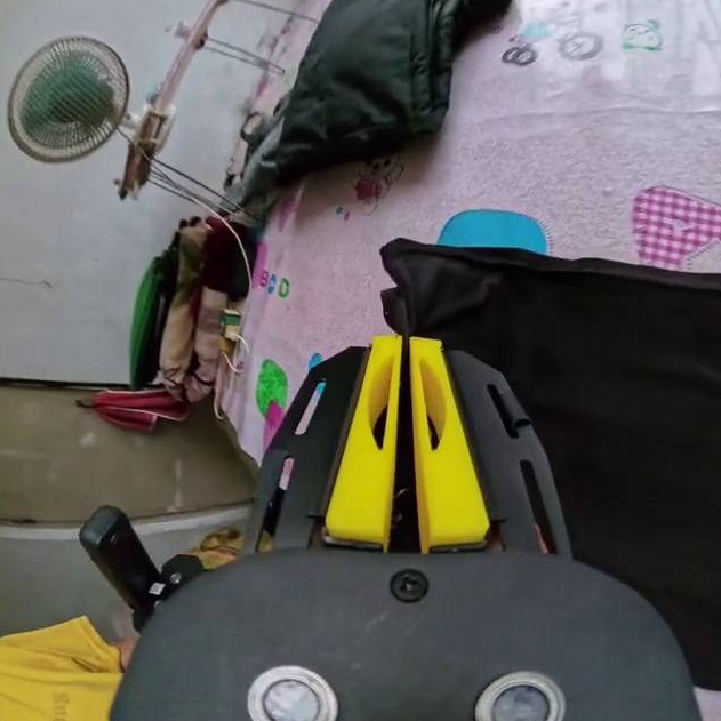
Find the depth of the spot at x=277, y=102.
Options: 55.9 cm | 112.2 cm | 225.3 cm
112.2 cm

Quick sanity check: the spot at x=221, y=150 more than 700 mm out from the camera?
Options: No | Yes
Yes

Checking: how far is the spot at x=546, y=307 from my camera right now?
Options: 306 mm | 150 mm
306 mm

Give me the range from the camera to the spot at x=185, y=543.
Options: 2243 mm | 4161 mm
2243 mm

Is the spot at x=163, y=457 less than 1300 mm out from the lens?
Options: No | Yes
No

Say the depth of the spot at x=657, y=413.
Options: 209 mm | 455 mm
209 mm

